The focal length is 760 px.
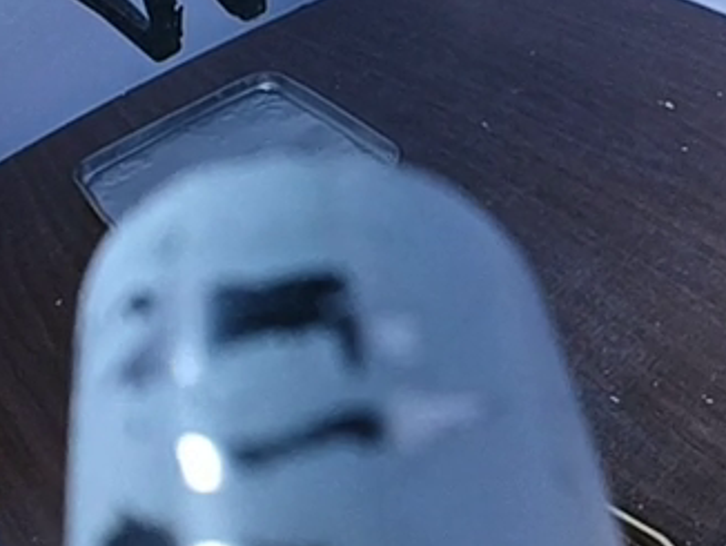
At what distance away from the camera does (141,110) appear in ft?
2.00

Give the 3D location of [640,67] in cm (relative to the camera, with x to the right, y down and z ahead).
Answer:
(22.2, -16.5, 56.5)

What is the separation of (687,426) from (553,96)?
29.6 cm

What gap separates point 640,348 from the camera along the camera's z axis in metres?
0.38

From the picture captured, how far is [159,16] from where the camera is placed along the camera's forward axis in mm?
279

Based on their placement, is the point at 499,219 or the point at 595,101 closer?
the point at 499,219

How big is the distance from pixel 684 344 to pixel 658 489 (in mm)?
90

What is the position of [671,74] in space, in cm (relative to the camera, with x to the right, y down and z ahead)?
(24.4, -15.8, 55.3)

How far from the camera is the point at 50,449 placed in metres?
0.38

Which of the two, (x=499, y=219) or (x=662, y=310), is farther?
(x=499, y=219)

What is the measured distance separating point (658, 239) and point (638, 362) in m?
0.10

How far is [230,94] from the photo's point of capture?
1.952 feet

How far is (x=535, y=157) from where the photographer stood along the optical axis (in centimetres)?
49.8

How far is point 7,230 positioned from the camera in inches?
20.48

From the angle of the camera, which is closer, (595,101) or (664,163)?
(664,163)

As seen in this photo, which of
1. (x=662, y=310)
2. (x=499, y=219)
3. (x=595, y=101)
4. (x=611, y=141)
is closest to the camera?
(x=662, y=310)

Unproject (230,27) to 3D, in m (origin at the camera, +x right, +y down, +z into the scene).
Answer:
(-0.132, -0.237, 0.705)

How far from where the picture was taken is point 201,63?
25.64 inches

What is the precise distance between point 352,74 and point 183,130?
145mm

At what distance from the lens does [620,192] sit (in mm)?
462

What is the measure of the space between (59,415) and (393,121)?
309 millimetres

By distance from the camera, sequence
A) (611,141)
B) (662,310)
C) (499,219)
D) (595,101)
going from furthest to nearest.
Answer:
(595,101) → (611,141) → (499,219) → (662,310)

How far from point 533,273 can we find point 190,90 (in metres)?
0.35
